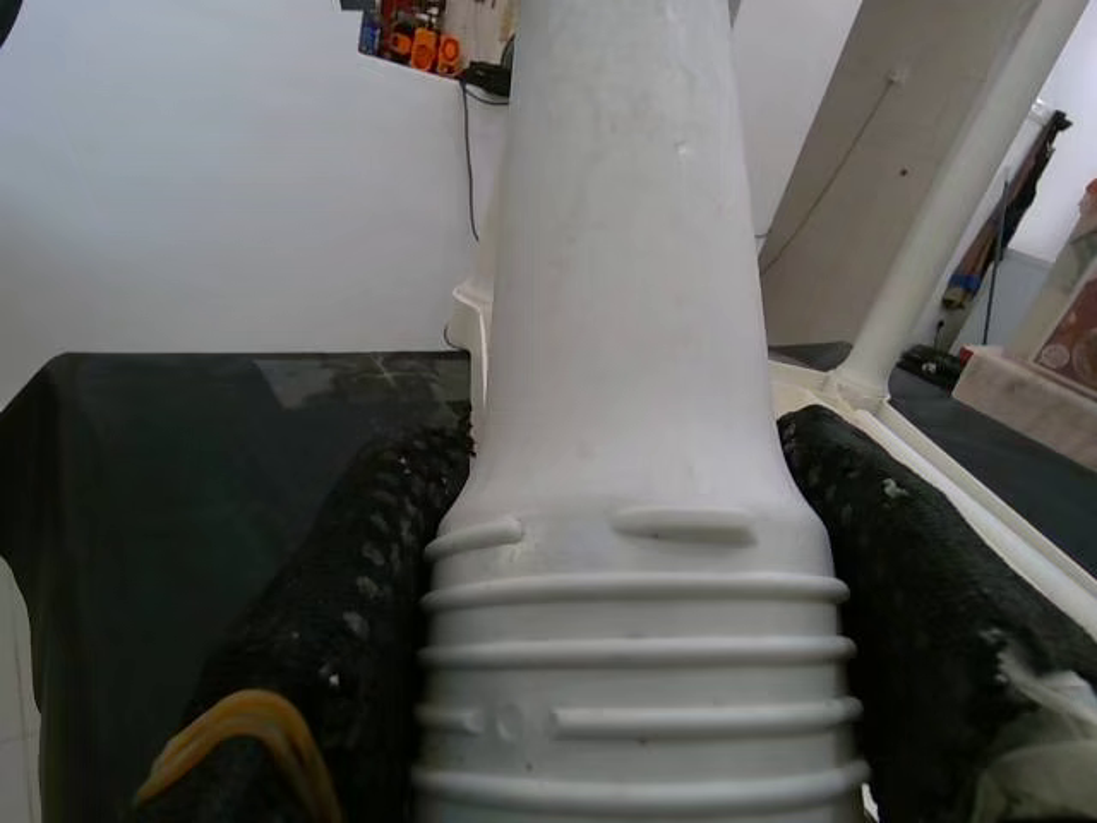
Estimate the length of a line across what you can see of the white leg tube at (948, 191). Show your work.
True size ≈ 3.3 cm
Edges: (934, 184), (975, 205)
Size in pixels = √((975 - 934)² + (205 - 184)²) = 46 px
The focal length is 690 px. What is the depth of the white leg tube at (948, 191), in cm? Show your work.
Depth = focal length × true size / size in pixels = 690 × 3.3 / 46 = 49.5 cm
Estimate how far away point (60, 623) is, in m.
0.26
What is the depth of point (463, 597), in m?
0.07
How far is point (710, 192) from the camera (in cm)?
7.9
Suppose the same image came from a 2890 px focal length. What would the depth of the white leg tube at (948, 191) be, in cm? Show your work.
Depth = focal length × true size / size in pixels = 2890 × 3.3 / 46 = 207.3 cm
